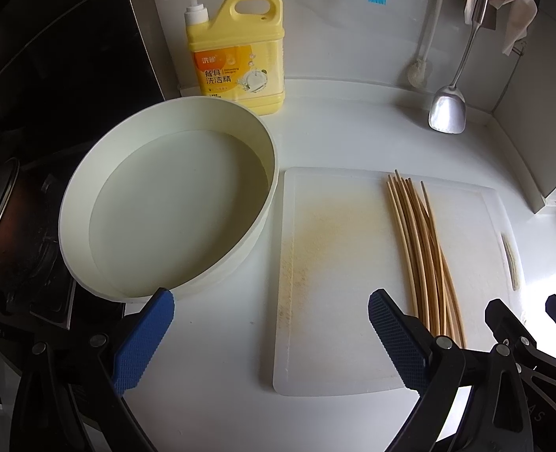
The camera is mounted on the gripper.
(1) how far is pixel (163,117) from the basin at (74,203) in real life
I need it in mm. A rough figure will do.
Solution: 187 millimetres
